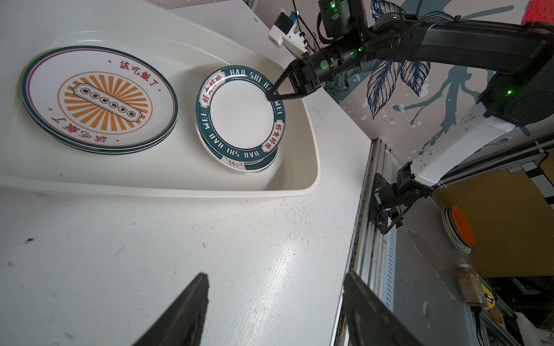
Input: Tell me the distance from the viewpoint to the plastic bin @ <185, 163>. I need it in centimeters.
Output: 34.6 cm
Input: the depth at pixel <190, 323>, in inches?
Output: 2.9 in
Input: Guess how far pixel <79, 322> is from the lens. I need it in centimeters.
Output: 21.5 cm
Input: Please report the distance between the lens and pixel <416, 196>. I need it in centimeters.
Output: 52.1 cm
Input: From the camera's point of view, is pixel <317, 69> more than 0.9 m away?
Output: Nope
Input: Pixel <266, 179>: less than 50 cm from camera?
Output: Yep
